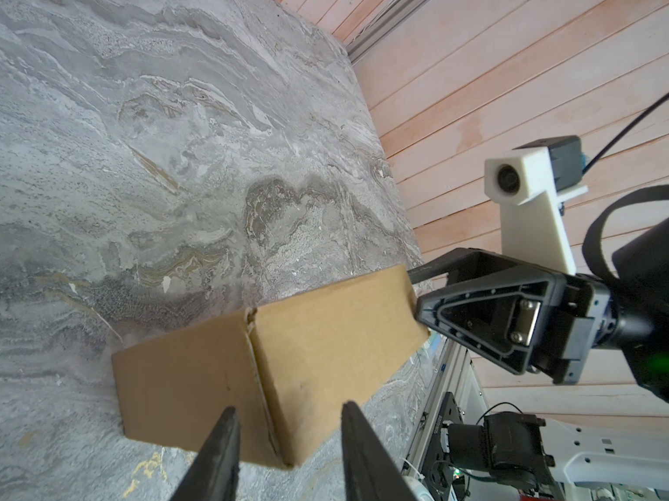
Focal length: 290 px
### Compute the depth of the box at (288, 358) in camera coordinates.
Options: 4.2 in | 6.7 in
4.2 in

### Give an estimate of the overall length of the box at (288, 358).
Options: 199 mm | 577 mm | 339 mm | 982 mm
199 mm

